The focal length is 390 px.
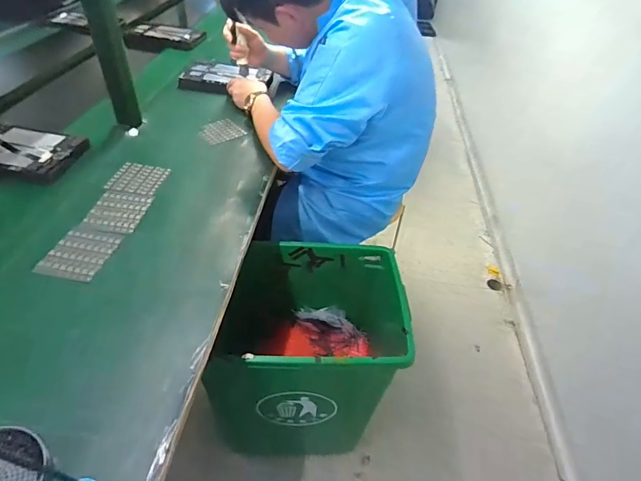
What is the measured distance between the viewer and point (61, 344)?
1.834ft

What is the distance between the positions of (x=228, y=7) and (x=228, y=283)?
606mm

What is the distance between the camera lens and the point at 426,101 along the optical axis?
2.910ft

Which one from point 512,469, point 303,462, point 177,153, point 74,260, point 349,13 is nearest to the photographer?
point 74,260

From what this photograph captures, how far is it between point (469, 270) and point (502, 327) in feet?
0.760

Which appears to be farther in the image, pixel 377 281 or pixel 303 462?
pixel 303 462

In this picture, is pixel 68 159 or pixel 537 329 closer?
pixel 68 159

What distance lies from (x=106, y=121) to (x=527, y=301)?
1347 mm

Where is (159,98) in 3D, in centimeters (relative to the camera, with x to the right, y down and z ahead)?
(-42.3, -37.4, 103.9)

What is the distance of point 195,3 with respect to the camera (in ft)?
7.249

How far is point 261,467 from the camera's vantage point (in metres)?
1.002

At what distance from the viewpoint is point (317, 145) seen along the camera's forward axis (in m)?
0.802

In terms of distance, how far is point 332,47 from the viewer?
754 millimetres

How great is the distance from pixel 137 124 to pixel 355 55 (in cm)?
54.4

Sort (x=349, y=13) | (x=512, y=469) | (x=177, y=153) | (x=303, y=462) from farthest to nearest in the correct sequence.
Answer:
(x=512, y=469)
(x=303, y=462)
(x=177, y=153)
(x=349, y=13)

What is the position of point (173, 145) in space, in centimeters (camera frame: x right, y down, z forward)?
(-33.4, -21.7, 89.8)

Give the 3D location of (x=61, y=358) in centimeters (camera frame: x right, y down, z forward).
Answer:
(-35.9, 16.3, 55.1)

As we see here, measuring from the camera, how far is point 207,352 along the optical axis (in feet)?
1.799

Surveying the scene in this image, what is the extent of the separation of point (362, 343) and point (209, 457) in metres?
0.492

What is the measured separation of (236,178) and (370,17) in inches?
16.00

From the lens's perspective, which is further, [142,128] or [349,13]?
[142,128]

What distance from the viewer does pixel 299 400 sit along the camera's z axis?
32.50 inches

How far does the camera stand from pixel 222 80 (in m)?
1.100
